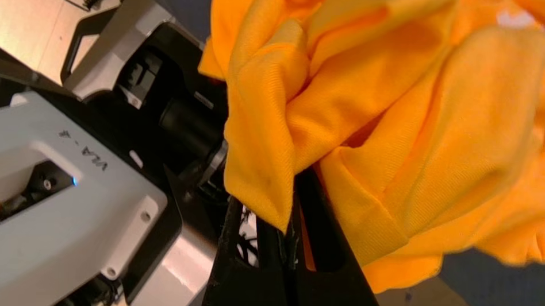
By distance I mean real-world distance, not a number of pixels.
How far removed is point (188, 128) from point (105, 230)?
1.398 feet

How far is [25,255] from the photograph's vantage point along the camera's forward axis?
0.244 metres

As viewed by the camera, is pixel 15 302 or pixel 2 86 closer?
pixel 15 302

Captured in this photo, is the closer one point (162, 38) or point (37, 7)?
point (162, 38)

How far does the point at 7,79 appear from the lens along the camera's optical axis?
14.86 inches

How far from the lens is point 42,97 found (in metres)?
0.385

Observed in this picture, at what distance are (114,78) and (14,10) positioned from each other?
0.632 m

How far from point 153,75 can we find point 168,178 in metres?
0.372

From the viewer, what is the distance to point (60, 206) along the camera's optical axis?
293 mm

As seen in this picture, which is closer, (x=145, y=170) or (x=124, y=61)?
(x=145, y=170)

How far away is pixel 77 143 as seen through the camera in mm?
364

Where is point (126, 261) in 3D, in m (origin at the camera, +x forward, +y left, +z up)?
(0.402, 0.165, -0.123)

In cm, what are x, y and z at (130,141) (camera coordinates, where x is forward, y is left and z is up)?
(41.9, 16.6, 1.3)

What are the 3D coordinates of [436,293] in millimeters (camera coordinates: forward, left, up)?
(879, -378, -327)

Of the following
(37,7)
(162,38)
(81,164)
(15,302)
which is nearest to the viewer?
(15,302)

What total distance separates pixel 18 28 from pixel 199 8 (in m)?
1.063

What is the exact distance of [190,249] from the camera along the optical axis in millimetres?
371

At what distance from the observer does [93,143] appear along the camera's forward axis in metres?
0.378

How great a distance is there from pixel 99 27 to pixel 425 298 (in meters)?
0.931

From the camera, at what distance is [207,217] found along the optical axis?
399 mm

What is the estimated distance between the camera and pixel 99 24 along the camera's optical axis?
0.712 m

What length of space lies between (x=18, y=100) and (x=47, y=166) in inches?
3.23

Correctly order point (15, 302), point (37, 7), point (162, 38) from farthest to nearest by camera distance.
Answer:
point (37, 7) > point (162, 38) > point (15, 302)
